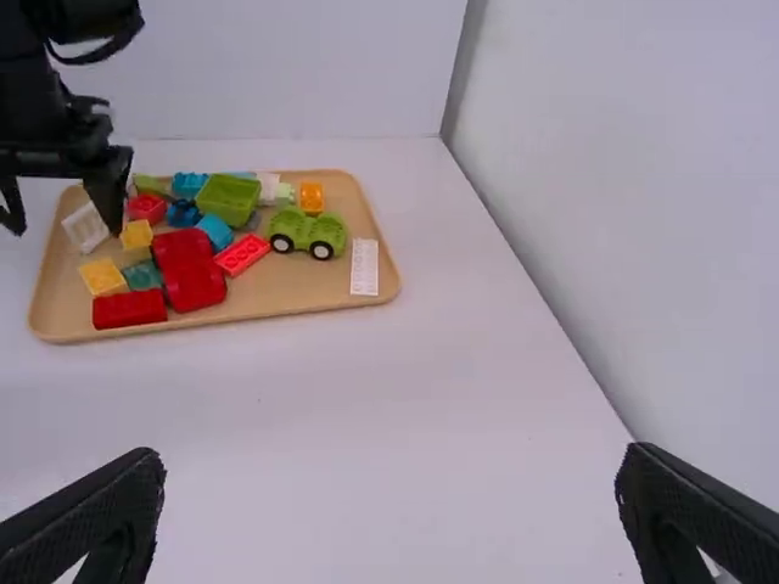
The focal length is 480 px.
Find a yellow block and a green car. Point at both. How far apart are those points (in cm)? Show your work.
Yellow block: at (101, 274), depth ≈ 48.8 cm
Green car: at (320, 236), depth ≈ 56.8 cm
Difference across the image ≈ 22.0 cm
Depth difference = 56.8 - 48.8 = 8.0 cm
Straight-line distance = √(difference across the image² + depth difference²) = √(22.0² + 8.0²) = 23.4 cm
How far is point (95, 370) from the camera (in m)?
0.437
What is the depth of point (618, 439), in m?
0.466
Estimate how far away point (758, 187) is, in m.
0.362
